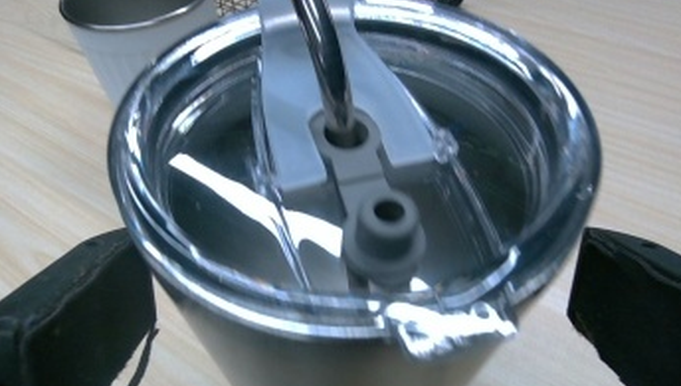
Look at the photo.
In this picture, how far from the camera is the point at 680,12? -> 43.0 cm
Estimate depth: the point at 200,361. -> 21.0 cm
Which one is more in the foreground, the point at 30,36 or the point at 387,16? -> The point at 387,16
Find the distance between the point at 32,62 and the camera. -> 38.1 cm
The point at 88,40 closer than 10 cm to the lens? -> No
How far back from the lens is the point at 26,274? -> 24.1 cm
